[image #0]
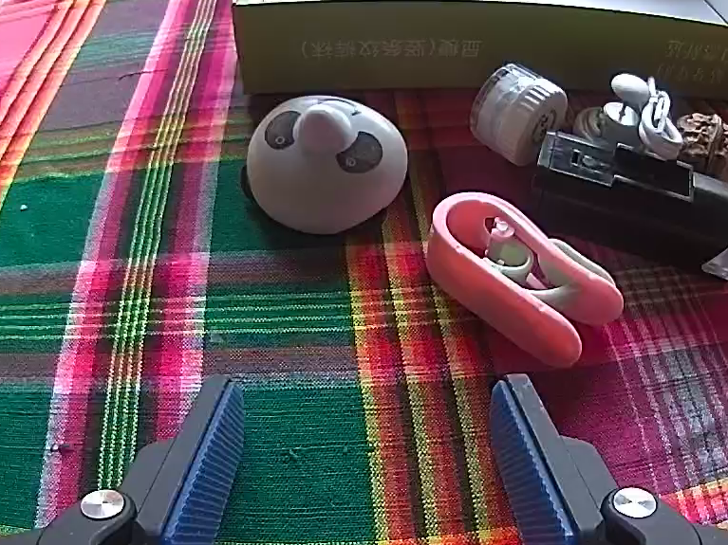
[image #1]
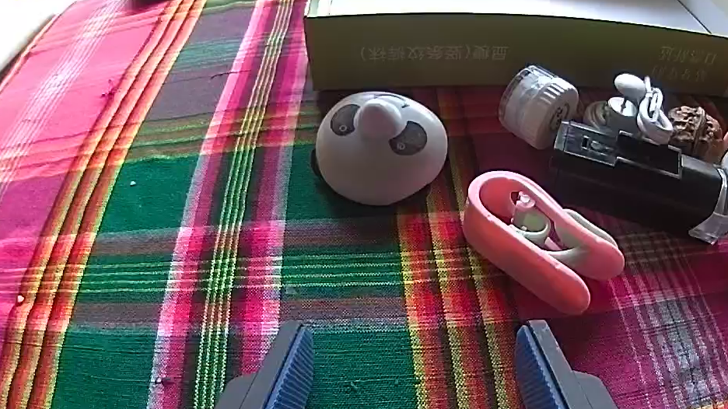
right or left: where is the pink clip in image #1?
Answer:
right
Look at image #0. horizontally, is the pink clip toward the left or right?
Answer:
right
